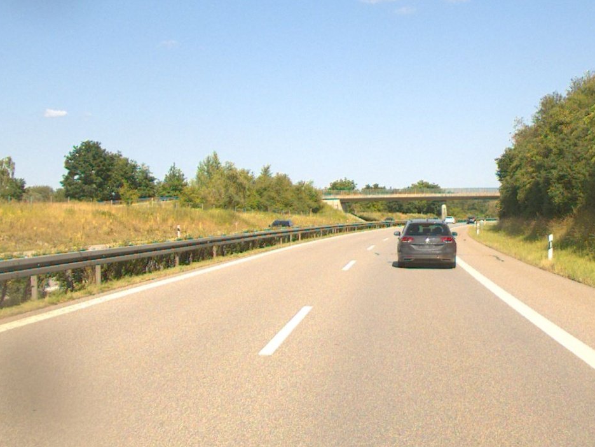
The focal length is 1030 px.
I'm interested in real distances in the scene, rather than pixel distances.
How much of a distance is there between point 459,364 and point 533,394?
69.1 inches

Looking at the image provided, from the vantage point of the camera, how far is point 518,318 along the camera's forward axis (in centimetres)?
1534

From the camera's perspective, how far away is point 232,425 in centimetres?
759

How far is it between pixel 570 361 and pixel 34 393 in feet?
17.8

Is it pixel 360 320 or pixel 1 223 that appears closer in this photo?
pixel 360 320

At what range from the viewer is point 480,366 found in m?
10.5

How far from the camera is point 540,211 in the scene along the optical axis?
74.8m

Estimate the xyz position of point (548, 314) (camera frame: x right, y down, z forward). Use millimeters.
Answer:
(3956, 1384, 15960)

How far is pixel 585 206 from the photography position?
5528 cm

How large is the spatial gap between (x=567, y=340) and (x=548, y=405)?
15.3 feet

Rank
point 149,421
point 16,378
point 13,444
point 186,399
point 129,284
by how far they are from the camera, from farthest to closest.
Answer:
point 129,284, point 16,378, point 186,399, point 149,421, point 13,444

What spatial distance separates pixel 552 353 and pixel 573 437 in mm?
4579

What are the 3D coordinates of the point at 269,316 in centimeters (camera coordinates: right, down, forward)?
(-40, 133, 1553)

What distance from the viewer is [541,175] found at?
6346 centimetres

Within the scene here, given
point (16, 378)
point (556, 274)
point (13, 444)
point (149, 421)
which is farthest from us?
point (556, 274)

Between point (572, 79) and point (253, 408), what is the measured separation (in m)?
72.9

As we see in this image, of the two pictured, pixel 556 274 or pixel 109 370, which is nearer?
pixel 109 370

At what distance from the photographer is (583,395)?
29.0 ft

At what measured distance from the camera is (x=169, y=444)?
692cm

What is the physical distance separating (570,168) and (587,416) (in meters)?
52.7

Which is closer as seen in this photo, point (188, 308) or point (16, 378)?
point (16, 378)

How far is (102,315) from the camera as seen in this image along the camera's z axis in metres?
15.5

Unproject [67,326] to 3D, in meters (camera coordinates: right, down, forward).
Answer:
(-3.06, 1.30, 14.14)
